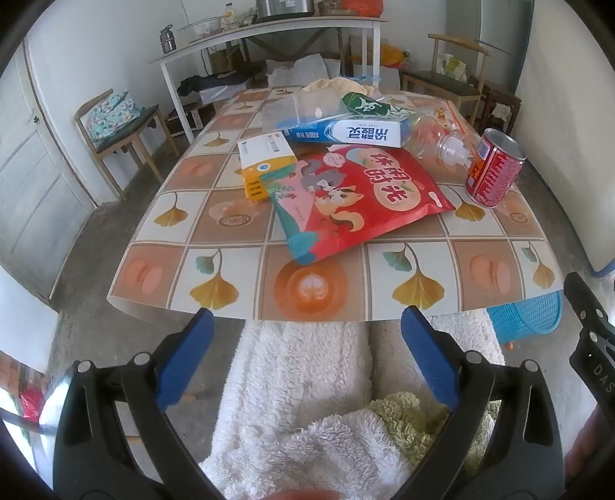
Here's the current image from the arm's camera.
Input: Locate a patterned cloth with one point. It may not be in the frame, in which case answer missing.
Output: (238, 223)
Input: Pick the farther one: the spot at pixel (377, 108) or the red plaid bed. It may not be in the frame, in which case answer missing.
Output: missing
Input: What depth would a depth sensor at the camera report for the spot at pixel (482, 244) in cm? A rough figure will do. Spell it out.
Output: twenty-two centimetres
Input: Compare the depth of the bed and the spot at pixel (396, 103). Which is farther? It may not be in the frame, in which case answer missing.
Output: missing
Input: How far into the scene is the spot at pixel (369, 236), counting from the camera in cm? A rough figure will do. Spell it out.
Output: twenty centimetres
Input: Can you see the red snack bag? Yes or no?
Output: yes
